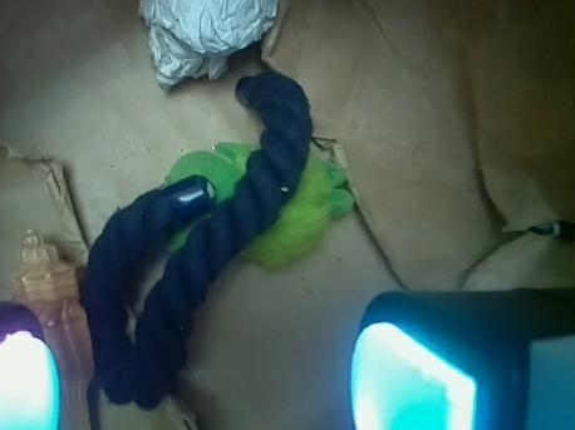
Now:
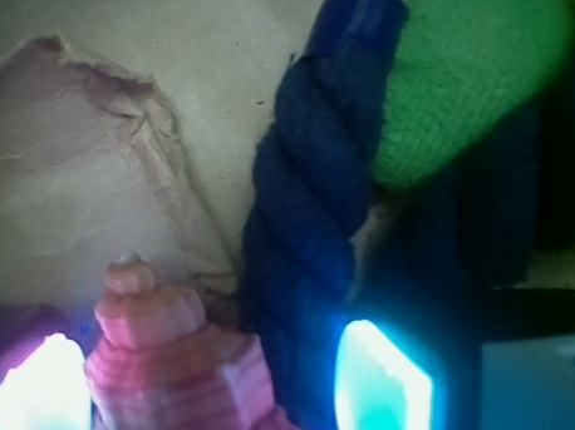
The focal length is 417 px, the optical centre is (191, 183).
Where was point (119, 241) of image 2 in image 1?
[38, 223]
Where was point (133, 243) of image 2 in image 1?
[44, 224]
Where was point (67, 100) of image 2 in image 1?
[22, 159]
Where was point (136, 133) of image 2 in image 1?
[46, 177]
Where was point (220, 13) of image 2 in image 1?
[97, 122]
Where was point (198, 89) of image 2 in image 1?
[82, 158]
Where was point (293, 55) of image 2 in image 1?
[127, 146]
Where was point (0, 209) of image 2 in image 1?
out of view
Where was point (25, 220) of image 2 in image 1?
out of view
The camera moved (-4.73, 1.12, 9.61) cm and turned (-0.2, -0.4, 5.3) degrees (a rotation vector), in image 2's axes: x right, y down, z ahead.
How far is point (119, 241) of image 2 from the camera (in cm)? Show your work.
Same point in image 1: (38, 223)
Lens distortion: small
With the camera's turn undone = (38, 223) rotated by (0.2, 0.4, -5.3) degrees = (46, 235)
Shift in x = 46 - 119 = -73 px
Pixels from centre = 46 - 191 = -145 px
Depth = (focal length × move right - pixels from centre × move ahead) / shift = (417 × (-4.73) - (-145) × 9.61) / (-73) = (-1972.41 - (-1393.45)) / (-73) = -578.96 / (-73) = 7.9 cm
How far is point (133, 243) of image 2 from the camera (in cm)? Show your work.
Same point in image 1: (44, 224)
Lens distortion: small
With the camera's turn undone = (44, 224) rotated by (0.2, 0.4, -5.3) degrees = (52, 236)
Shift in x = 52 - 133 = -81 px
Pixels from centre = 52 - 191 = -139 px
Depth = (focal length × move right - pixels from centre × move ahead) / shift = (417 × (-4.73) - (-139) × 9.61) / (-81) = (-1972.41 - (-1335.79)) / (-81) = -636.62 / (-81) = 7.9 cm
